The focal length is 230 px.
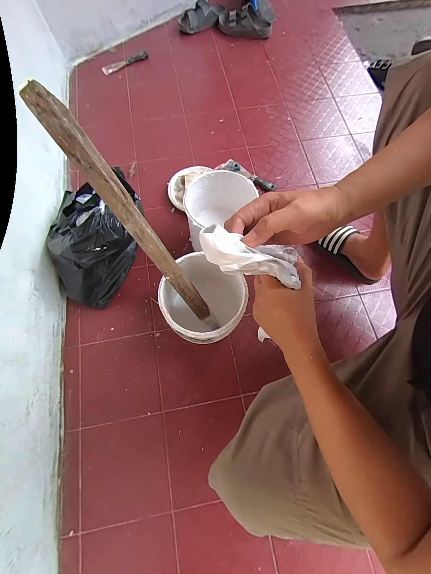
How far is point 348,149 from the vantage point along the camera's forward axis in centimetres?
84.5

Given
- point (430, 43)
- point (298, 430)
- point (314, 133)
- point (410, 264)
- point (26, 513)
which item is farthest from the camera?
point (430, 43)

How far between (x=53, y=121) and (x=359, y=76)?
4.062 feet

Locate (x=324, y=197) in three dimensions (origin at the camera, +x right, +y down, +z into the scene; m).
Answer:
(0.118, -0.098, 0.251)

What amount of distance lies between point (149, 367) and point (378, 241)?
679 millimetres

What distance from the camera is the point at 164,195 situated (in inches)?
31.01

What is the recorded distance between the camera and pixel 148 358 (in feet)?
2.014

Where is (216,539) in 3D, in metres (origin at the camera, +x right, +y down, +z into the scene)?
(0.003, 0.550, 0.501)

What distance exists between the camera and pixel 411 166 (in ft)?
0.833

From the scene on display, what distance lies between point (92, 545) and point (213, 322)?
53.7 centimetres

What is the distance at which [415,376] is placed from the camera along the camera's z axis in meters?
0.302

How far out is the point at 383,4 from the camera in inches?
45.93

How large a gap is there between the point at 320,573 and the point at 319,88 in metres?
1.520

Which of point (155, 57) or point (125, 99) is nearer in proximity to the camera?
point (125, 99)

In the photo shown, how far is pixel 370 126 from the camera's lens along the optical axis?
877 millimetres

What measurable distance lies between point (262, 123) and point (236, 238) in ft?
2.874

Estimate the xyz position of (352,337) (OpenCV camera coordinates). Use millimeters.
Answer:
(385, 142, 648)

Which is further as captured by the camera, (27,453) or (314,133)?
(314,133)

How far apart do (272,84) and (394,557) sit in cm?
131.8

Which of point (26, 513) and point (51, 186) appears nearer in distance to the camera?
point (26, 513)

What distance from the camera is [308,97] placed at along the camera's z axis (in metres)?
0.929

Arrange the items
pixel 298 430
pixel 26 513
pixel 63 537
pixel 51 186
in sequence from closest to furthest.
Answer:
1. pixel 298 430
2. pixel 26 513
3. pixel 63 537
4. pixel 51 186

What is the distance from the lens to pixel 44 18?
913 millimetres
